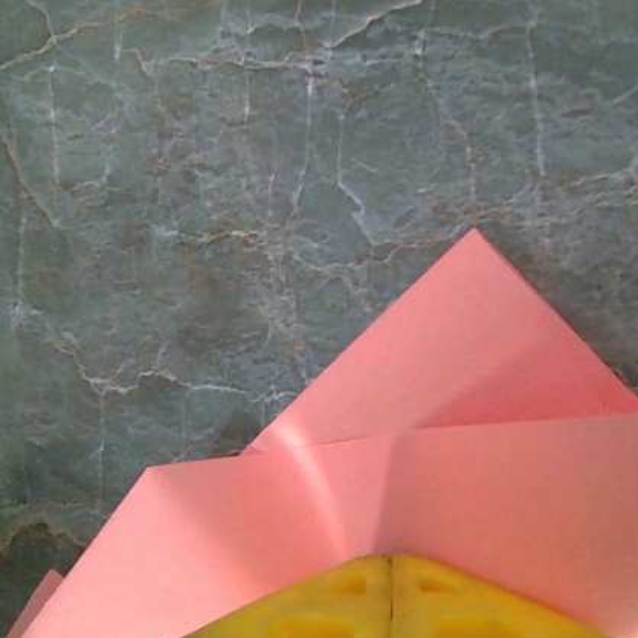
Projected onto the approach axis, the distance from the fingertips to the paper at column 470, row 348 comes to 10 millimeters.
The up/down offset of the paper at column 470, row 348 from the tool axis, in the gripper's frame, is 36 millimeters up.
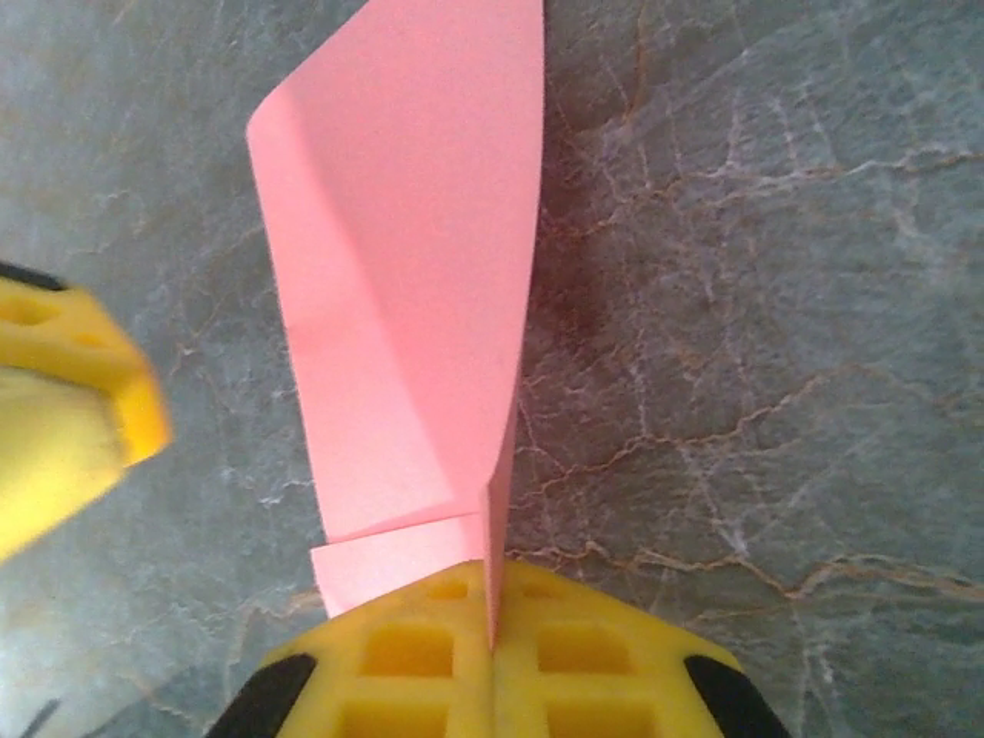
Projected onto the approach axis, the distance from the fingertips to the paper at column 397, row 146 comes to 82 millimeters.
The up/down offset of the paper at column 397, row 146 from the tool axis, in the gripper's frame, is 57 millimeters up.
